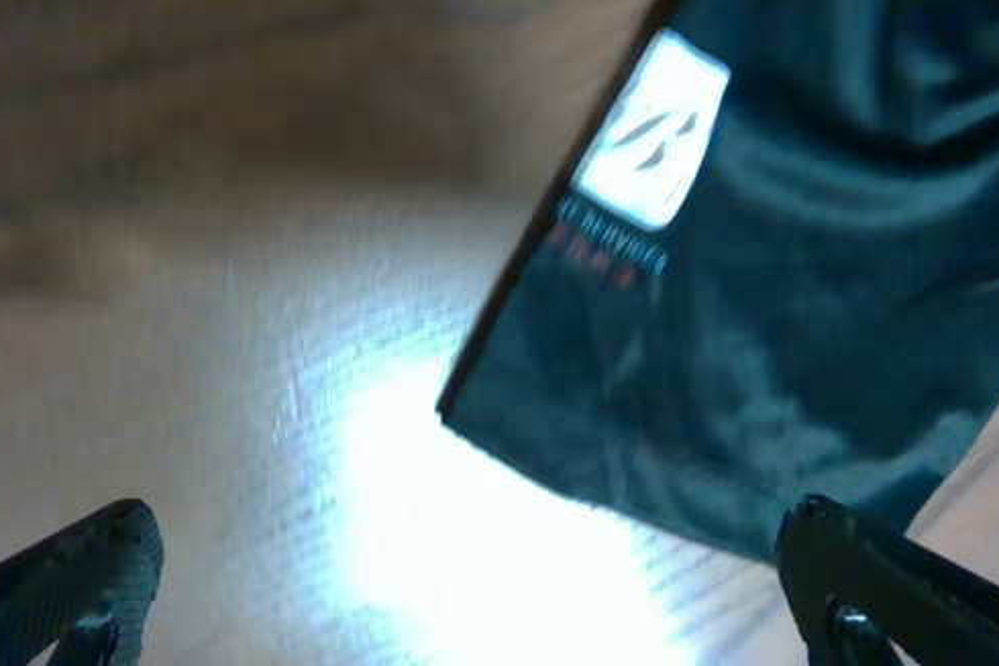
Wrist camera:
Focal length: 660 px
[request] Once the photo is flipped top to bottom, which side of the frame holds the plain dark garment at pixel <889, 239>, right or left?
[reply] right
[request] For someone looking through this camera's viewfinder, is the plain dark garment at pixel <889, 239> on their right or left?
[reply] right
